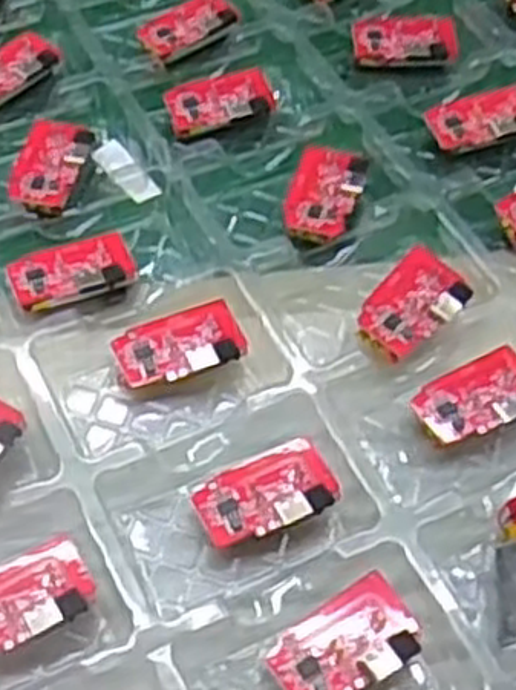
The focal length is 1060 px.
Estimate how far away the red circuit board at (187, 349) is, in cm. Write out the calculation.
Endpoints: (116, 369), (240, 327)
Actual span: about 3.7 cm
Span in pixels = sqrt((240 - 116)^2 + (369 - 327)^2) = 131 px
Distance from the camera = focal length * actual span / span in pixels = 1060 * 3.7 / 131 = 29.9 cm
